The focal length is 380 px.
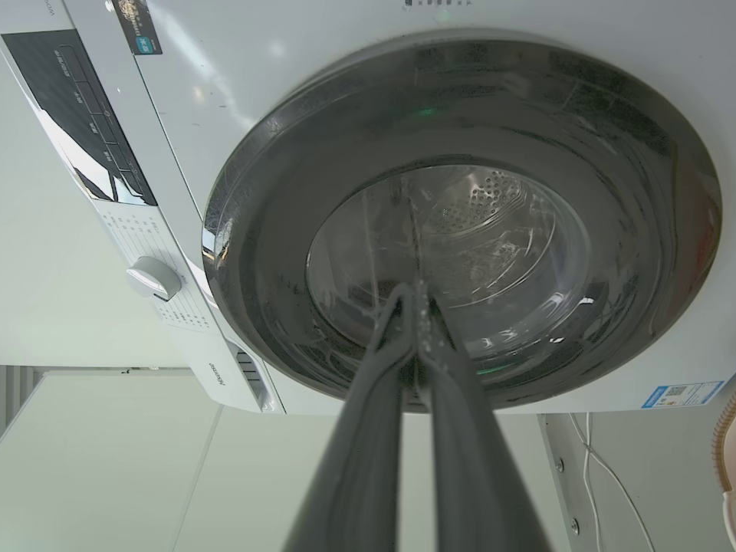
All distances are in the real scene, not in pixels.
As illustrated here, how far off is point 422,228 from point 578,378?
0.293 meters

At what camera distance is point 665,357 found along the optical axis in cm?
49.6

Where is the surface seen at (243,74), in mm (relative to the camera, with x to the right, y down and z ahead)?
(-94, -154, 297)

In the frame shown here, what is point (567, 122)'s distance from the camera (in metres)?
0.251

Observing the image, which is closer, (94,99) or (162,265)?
(94,99)

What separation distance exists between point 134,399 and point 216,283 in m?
1.223

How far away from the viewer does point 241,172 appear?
0.292m

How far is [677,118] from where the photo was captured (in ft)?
0.764

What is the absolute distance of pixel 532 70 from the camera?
224mm

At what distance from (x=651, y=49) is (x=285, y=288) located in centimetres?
37.9

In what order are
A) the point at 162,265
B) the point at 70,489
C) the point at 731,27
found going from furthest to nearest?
the point at 70,489
the point at 162,265
the point at 731,27

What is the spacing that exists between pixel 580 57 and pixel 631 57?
8.4 centimetres

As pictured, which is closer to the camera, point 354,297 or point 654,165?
point 654,165

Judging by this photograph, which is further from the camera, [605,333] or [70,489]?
[70,489]

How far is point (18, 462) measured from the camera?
1.211 m

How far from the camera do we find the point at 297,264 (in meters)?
0.389

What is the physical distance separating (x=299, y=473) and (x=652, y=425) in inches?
38.92

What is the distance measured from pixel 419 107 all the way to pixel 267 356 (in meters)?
0.347

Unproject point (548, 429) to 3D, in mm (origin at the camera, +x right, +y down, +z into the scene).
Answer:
(672, 574, 1359)

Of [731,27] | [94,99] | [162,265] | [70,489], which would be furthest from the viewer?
[70,489]

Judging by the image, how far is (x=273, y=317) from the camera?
432 mm

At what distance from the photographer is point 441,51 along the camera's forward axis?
223 millimetres

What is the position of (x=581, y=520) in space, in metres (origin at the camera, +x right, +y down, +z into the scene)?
(0.696, 0.803, 1.169)
